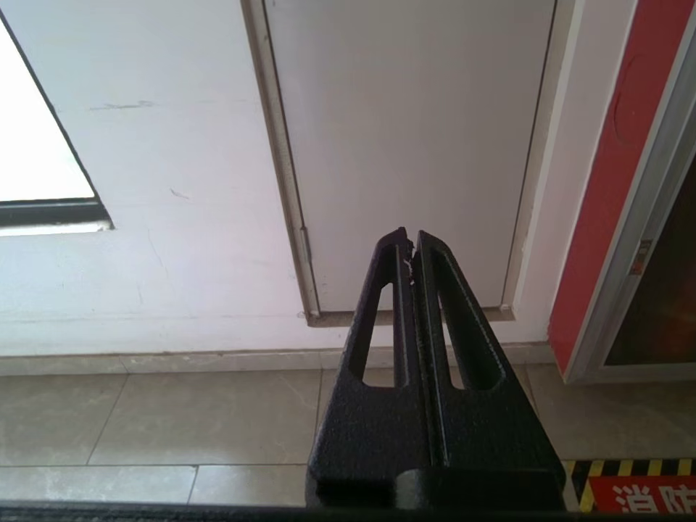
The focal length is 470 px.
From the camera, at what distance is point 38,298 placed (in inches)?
51.32

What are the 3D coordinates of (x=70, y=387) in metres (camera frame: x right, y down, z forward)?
(-0.841, 0.385, 1.464)

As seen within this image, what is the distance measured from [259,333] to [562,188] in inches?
34.29

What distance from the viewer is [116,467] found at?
1.258 meters

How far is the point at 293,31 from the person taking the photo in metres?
0.842

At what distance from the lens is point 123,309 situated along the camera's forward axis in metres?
1.313

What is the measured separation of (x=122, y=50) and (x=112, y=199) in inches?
13.42

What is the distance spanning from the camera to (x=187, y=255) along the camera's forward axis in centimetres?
116.7

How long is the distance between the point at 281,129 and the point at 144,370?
911 millimetres

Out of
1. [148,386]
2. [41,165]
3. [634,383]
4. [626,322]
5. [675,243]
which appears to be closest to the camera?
[675,243]

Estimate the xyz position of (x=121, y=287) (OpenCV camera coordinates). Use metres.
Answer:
(-0.589, 0.068, 1.258)

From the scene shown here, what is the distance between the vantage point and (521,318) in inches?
49.27

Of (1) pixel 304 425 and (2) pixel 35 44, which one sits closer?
(2) pixel 35 44

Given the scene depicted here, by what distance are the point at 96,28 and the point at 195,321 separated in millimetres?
753

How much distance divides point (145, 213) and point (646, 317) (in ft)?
3.696

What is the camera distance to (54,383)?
4.860ft

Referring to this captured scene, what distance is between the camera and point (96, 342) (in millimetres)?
1416

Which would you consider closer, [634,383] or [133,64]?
[133,64]

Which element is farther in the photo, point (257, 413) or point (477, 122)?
point (257, 413)

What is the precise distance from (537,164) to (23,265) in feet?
4.162

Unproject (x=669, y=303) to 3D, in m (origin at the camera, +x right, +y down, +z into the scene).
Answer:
(0.670, 0.088, 0.943)

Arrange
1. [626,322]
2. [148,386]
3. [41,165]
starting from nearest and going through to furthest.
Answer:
[626,322]
[41,165]
[148,386]

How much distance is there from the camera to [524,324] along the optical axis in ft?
4.158
